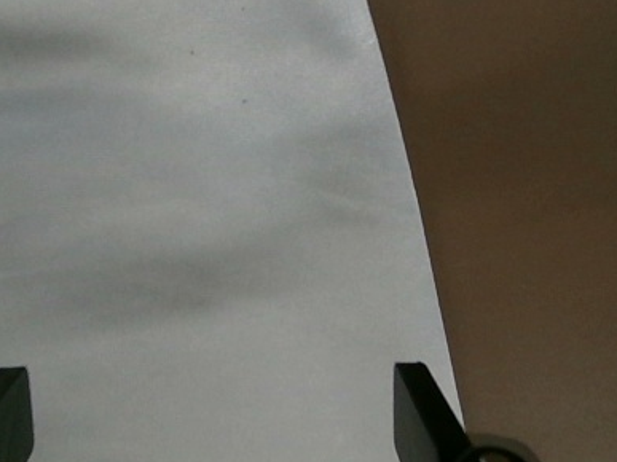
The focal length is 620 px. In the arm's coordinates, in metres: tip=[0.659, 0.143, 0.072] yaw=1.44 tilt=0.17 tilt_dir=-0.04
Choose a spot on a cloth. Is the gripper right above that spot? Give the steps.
Cloth: at (69, 123)
Where the gripper would land: (221, 249)
Offset right in the image ~ -0.053 m
Offset up in the image ~ 0.051 m
Image right, in the arm's axes = (cos(yaw), sin(yaw)) = (cos(1.44), sin(1.44)) = (0.130, 0.991)
Image up, in the arm's axes = (-sin(yaw), cos(yaw)) = (-0.991, 0.130)
Move = offset right * image right + offset up * image up = -0.053 * (0.130, 0.991) + 0.051 * (-0.991, 0.130) = (-0.057, -0.046) m
Goal = tip + move = (0.659, 0.143) + (-0.057, -0.046) = (0.602, 0.097) m
Length of the move = sqrt((-0.057)**2 + (-0.046)**2) = 0.073 m
Lined up (within 0.02 m)? 0.073 >= 0.02, so no
